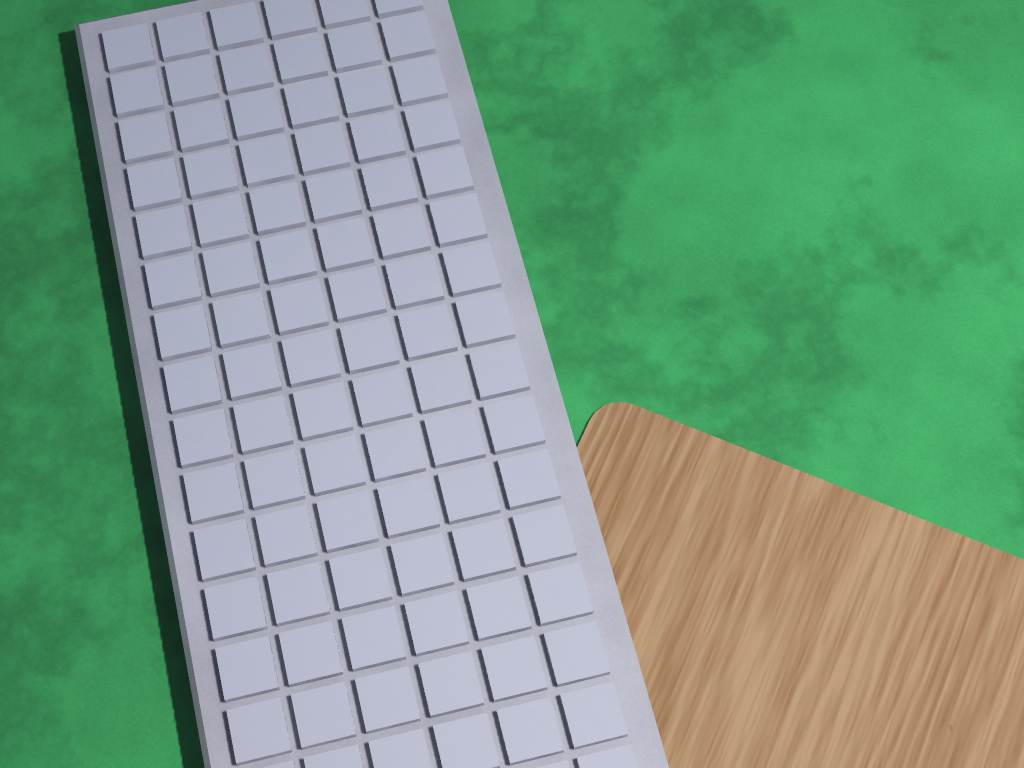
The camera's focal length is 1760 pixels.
Q1. Depth to the keyboard seen at (351, 398), please.
A1. About 21.8 inches.

Q2. How far apart, point to point, are the keyboard seen at (351, 398) and the spot at pixel (232, 415)?
A2. Close to 1.5 inches.

Q3. Report the depth value at the spot at pixel (534, 490).
A3. About 21.2 inches from the camera.

